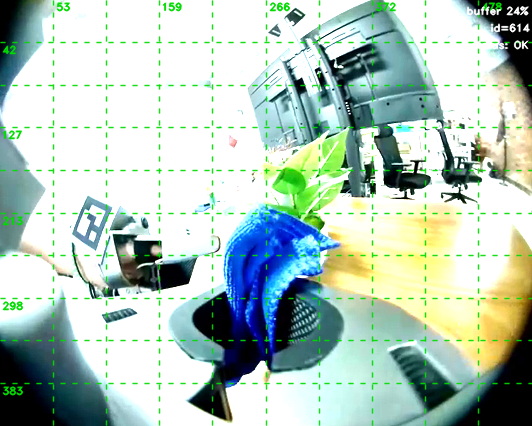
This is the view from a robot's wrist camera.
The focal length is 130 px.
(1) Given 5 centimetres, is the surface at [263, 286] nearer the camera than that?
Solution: Nope
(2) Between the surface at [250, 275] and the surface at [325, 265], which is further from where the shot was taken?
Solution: surface at [325, 265]
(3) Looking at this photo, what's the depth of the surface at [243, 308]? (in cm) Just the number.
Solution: 7.1
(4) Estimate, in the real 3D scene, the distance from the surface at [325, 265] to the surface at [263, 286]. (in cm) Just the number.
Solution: 17.2
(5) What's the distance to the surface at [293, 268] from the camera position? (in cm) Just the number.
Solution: 7.1
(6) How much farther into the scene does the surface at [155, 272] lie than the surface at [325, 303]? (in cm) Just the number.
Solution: 8.7
